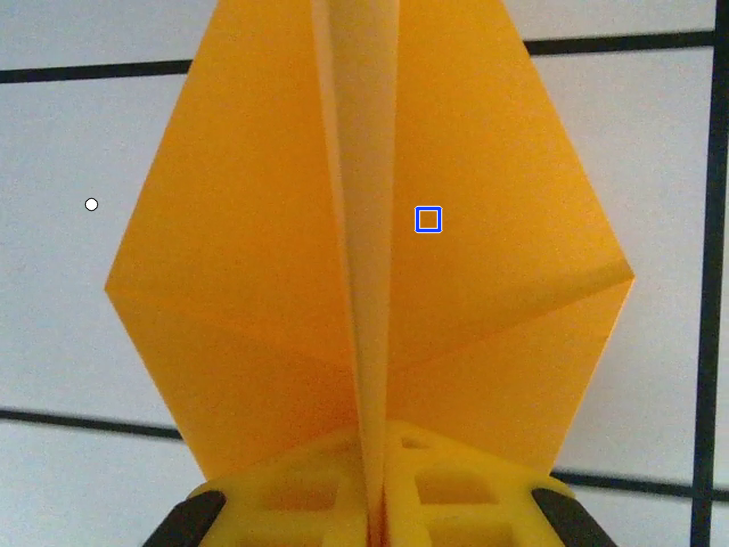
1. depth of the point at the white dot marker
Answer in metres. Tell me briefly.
Depth: 0.126 m.
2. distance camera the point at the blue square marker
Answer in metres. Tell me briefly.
Depth: 0.089 m.
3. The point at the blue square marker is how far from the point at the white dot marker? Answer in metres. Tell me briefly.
Just about 0.098 m.
